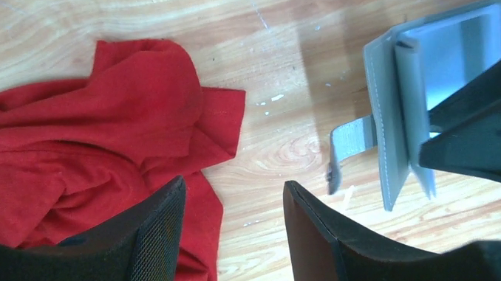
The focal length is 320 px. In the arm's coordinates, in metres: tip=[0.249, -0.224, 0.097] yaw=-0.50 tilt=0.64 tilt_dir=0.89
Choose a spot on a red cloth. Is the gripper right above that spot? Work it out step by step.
Red cloth: pixel (83, 141)
Going straight down, the gripper lands at: (222, 146)
Error right in the picture ~ -0.082 m
Error up in the picture ~ 0.011 m
Picture right, in the arm's axes = (cos(yaw), sin(yaw)) = (cos(-0.50), sin(-0.50)) = (0.878, -0.479)
Picture up, in the arm's axes = (-sin(yaw), cos(yaw)) = (0.479, 0.878)
Move = error right * picture right + error up * picture up = -0.082 * (0.878, -0.479) + 0.011 * (0.479, 0.878) = (-0.067, 0.049) m
Goal = tip + move = (0.249, -0.224) + (-0.067, 0.049) = (0.182, -0.175) m
Distance to move = sqrt((-0.067)**2 + 0.049**2) = 0.083 m
Lined up (within 0.02 m)? 0.083 >= 0.02, so no
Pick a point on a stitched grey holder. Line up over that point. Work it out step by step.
Stitched grey holder: pixel (436, 51)
Going straight down, the gripper lands at: (222, 146)
Error right in the picture ~ 0.149 m
Error up in the picture ~ 0.067 m
Picture right, in the arm's axes = (cos(yaw), sin(yaw)) = (cos(-0.50), sin(-0.50)) = (0.878, -0.479)
Picture up, in the arm's axes = (-sin(yaw), cos(yaw)) = (0.479, 0.878)
Move = error right * picture right + error up * picture up = 0.149 * (0.878, -0.479) + 0.067 * (0.479, 0.878) = (0.163, -0.013) m
Goal = tip + move = (0.249, -0.224) + (0.163, -0.013) = (0.412, -0.237) m
Distance to move = sqrt(0.163**2 + (-0.013)**2) = 0.164 m
Lined up before moving (within 0.02 m)? 0.164 >= 0.02, so no
